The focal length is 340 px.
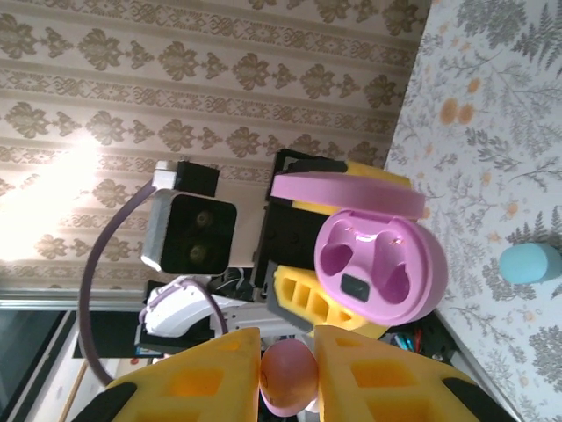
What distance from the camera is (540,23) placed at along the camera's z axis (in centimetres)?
38.2

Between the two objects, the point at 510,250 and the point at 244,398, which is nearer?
the point at 244,398

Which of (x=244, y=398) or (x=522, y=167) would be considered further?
(x=522, y=167)

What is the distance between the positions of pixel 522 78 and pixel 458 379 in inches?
18.09

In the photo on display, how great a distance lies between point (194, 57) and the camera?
637mm

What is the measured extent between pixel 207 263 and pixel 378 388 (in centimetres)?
13.2

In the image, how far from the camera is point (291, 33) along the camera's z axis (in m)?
0.644

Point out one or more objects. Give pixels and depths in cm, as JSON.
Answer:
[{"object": "pink earbud", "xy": [289, 373], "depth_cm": 8.3}]

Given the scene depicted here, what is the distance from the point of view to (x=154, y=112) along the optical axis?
672mm

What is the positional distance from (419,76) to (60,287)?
914 millimetres

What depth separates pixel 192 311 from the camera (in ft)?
1.324

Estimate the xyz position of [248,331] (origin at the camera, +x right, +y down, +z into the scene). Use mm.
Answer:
(-9, 30, 87)

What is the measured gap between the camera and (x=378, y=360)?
71 mm

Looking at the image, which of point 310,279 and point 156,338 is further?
point 156,338

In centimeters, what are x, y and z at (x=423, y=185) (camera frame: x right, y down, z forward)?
(23.7, -4.2, 57.8)

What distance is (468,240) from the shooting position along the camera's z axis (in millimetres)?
470

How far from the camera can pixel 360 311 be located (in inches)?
5.11

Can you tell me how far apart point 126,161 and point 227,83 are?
0.862ft
